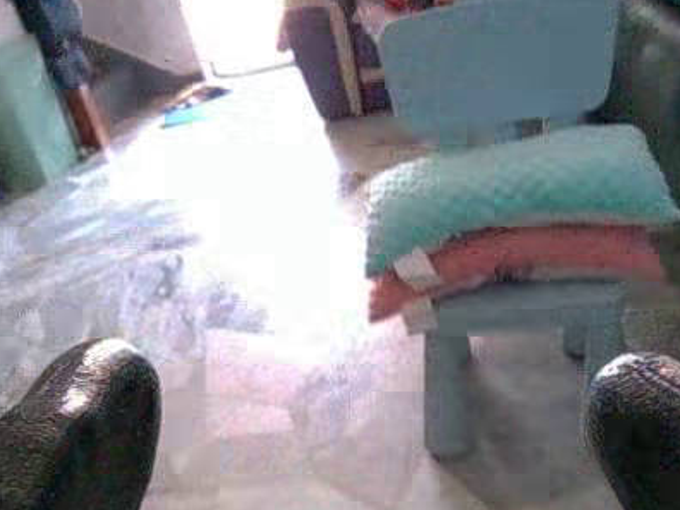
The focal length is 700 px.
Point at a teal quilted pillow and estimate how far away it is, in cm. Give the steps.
Pixel: (582, 174)
Edges: (367, 220), (658, 168)
Apparent size = sqrt((658 - 367)^2 + (220 - 168)^2) = 296 px
Actual size ≈ 40.7 cm
Distance from the camera = focal length * actual size / apparent size = 700 * 40.7 / 296 = 96.3 cm
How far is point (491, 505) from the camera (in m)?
1.096
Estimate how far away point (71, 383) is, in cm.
8.5
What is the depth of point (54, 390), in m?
0.083
